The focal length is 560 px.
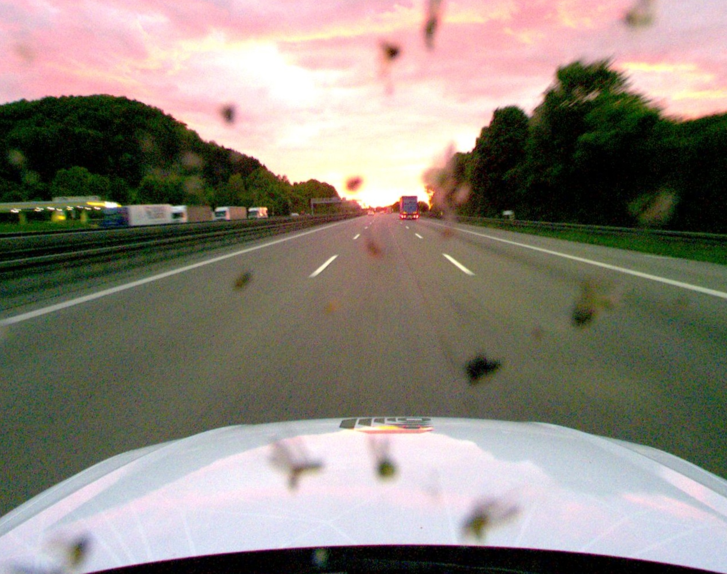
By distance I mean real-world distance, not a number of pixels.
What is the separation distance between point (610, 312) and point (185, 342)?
6038 mm

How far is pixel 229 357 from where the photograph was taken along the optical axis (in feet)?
20.3

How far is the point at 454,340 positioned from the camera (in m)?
6.76

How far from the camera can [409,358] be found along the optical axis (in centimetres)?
601

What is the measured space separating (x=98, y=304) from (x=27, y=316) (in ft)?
4.20

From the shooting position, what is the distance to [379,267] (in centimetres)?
1534

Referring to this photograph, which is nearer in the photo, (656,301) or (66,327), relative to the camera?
(66,327)

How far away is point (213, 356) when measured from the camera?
20.4ft

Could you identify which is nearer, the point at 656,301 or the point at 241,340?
the point at 241,340

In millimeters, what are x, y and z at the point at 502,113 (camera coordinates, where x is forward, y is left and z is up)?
(61013, -15848, 19371)

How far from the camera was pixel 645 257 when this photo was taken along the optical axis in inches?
674

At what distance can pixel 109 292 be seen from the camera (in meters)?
11.3

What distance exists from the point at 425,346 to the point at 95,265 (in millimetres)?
10873

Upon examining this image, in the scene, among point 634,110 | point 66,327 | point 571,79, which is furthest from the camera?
point 571,79

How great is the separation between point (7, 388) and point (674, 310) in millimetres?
8362

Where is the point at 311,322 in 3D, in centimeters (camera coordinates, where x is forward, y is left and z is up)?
(804, 72, -46)

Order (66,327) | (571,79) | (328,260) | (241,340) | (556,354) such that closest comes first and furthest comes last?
(556,354)
(241,340)
(66,327)
(328,260)
(571,79)

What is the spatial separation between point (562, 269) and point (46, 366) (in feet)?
38.5

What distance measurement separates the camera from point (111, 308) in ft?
30.9

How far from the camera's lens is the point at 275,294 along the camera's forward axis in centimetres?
1068

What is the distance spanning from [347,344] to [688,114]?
111 feet

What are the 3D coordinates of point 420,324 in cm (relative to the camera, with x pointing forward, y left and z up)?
(774, -79, -47)
